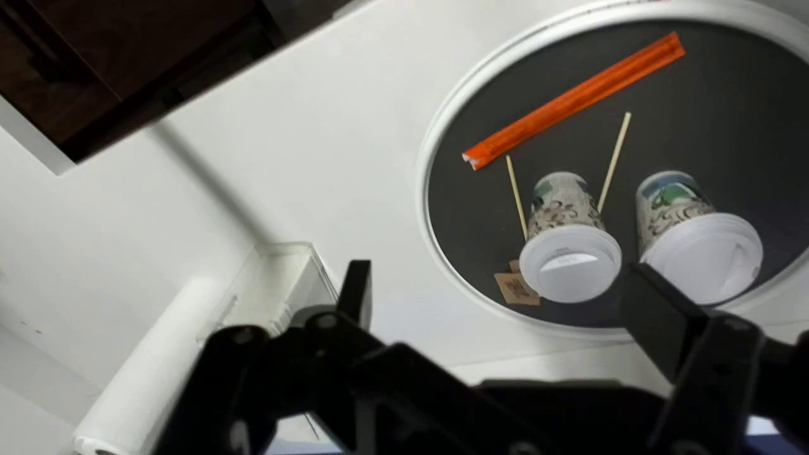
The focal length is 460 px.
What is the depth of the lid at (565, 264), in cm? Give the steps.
Real size ≈ 8.8 cm
Endpoints: (520, 264), (620, 264)
Size in pixels = 620 - 520 = 100 px
Depth = focal length * real size / size in pixels = 460 * 8.8 / 100 = 40.5 cm
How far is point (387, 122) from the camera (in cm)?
51.9
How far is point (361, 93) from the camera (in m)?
0.500
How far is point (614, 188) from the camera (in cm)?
50.5
